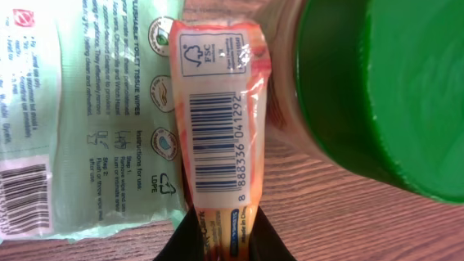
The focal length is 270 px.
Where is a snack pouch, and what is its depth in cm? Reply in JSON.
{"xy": [220, 59], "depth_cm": 6.4}
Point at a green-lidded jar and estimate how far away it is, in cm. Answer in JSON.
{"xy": [380, 37], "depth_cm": 4.6}
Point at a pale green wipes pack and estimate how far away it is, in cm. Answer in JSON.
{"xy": [77, 155], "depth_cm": 8.9}
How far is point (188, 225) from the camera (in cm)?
7.3
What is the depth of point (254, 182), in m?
0.069
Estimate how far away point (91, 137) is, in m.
0.090
